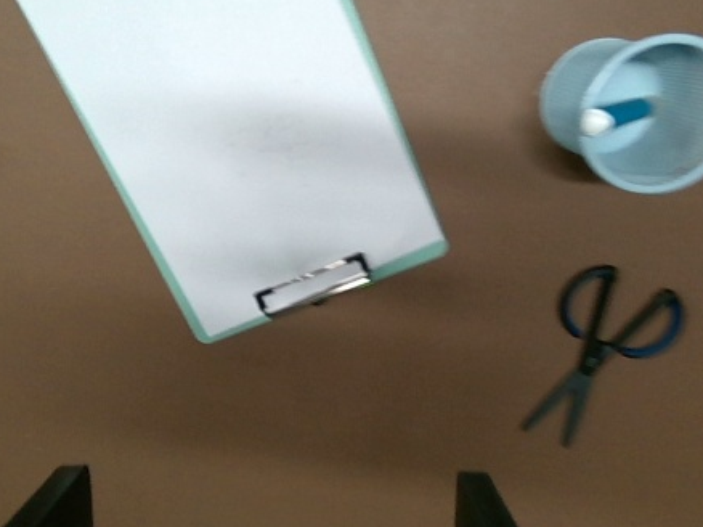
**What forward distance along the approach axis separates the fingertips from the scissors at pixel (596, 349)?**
approximately 33.1 cm

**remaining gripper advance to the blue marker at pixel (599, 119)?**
approximately 19.1 cm

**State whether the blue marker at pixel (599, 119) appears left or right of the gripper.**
right

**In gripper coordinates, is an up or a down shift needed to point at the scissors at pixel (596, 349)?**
down

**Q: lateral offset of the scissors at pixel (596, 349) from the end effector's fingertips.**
right 23.7 cm

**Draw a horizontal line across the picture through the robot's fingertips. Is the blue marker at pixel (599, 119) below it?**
no

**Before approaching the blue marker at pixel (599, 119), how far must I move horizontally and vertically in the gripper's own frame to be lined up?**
right 16.7 cm, up 11.6 cm

